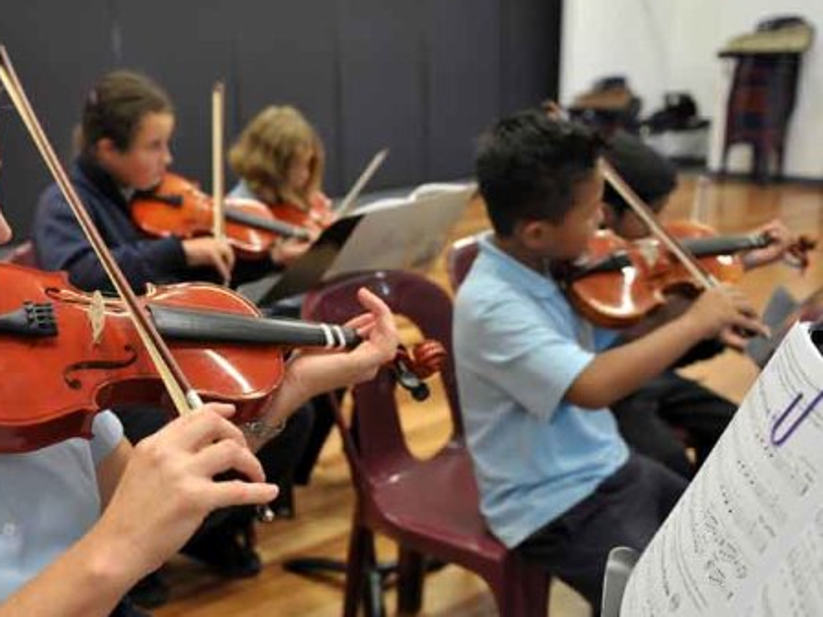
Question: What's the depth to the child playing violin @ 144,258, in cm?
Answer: Approximately 254.8 cm.

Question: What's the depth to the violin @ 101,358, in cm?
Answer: Approximately 147.8 cm.

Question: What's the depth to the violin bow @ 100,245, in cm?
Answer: Approximately 148.4 cm.

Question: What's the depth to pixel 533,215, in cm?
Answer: Approximately 195.9 cm.

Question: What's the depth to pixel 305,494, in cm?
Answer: Approximately 287.5 cm.

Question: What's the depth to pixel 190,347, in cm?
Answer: Approximately 153.1 cm.

